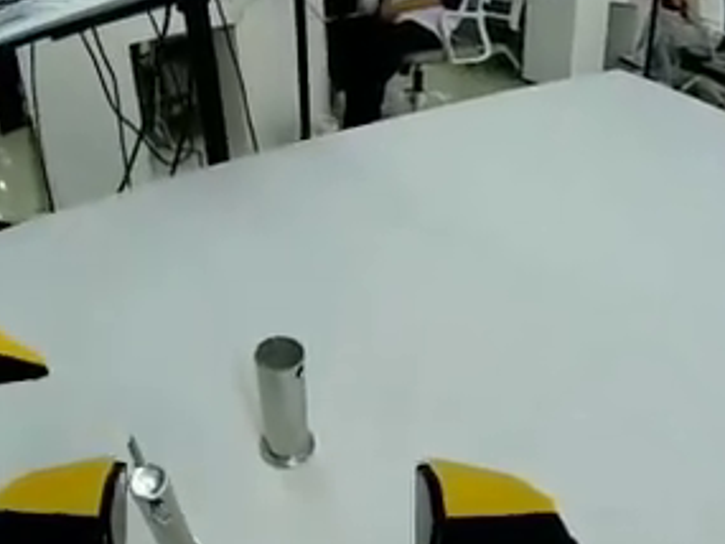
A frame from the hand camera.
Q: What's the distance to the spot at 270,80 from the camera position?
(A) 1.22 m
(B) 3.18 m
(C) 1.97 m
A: (C) 1.97 m
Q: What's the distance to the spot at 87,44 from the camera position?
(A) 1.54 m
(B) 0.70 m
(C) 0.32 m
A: (A) 1.54 m
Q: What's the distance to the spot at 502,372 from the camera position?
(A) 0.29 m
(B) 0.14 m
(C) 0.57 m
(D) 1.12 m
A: (A) 0.29 m
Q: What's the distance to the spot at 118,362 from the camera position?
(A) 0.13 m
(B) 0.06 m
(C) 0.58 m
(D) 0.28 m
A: (D) 0.28 m
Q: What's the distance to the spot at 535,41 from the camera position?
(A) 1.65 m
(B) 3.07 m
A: (B) 3.07 m
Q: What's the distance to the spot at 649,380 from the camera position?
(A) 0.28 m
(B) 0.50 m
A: (A) 0.28 m
